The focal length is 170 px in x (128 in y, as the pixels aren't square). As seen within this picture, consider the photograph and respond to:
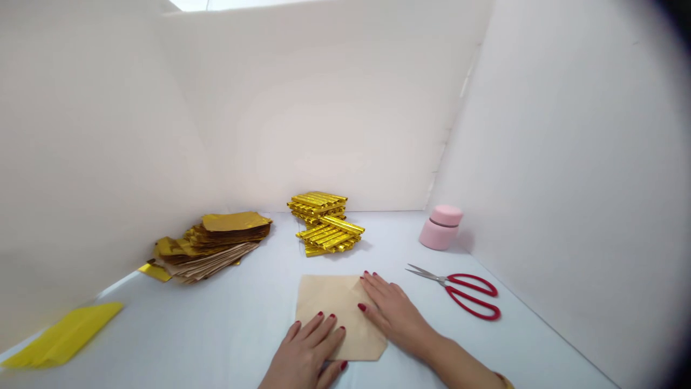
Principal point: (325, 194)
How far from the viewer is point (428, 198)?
2.296 ft

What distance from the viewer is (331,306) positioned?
32.2 cm

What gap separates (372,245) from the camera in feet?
1.658

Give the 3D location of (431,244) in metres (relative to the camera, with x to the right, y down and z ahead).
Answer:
(0.304, 0.191, 0.482)

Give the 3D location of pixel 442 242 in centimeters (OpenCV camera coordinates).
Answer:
(32.8, 17.8, 46.8)

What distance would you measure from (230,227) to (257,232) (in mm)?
78

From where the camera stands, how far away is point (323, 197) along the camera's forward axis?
1.899 feet

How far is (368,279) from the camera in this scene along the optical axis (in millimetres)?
355

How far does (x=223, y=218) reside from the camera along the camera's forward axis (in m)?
0.548

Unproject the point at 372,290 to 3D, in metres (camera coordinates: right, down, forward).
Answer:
(0.091, 0.246, 0.326)

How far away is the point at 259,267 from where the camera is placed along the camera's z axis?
0.415 m

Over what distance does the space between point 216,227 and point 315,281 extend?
332 mm

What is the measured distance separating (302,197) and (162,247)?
401 millimetres

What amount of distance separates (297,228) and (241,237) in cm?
17.9

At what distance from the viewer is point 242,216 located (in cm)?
58.5

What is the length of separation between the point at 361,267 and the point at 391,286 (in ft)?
0.292

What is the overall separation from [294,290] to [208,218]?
39.5 centimetres

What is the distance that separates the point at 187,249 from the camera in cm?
42.8
